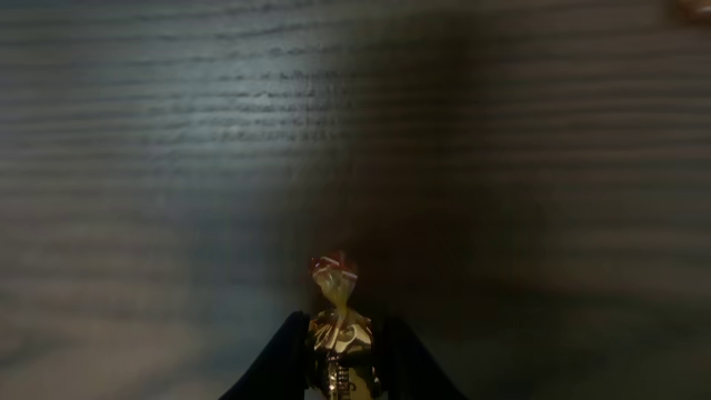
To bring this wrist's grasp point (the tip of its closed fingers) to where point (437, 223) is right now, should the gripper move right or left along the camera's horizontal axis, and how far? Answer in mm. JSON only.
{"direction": "right", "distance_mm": 22}

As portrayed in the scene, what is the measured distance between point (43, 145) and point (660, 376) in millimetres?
186

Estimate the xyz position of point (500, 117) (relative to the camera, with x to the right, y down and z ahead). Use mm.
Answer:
(37, -22, 92)

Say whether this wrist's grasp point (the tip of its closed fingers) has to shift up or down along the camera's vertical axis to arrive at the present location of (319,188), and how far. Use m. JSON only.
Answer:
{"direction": "up", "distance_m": 0.035}

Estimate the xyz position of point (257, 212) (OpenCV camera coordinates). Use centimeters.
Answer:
(-2.6, 0.2, 9.8)

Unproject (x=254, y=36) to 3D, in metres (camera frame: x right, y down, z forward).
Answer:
(-0.024, -0.041, 0.088)

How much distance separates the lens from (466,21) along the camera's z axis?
8.7 cm

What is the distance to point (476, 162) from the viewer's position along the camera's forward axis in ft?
0.31

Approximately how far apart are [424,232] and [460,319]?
0.094 ft

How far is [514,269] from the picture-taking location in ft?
0.33

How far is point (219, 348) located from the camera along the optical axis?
0.355 feet

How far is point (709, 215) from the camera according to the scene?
0.317ft

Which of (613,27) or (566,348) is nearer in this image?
(613,27)

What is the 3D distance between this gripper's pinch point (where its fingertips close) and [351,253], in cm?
1.7

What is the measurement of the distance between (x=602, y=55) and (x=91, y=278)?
14.8 cm

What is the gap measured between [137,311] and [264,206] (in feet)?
0.17

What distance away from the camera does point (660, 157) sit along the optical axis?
0.09 m

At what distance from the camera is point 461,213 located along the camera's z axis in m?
0.10

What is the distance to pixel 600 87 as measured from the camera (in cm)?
8.9

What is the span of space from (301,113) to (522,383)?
102 millimetres

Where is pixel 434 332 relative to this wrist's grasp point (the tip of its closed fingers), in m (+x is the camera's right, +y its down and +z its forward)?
(0.023, 0.007, 0.007)

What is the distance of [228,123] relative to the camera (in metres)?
0.09

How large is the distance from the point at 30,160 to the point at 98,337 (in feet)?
0.18
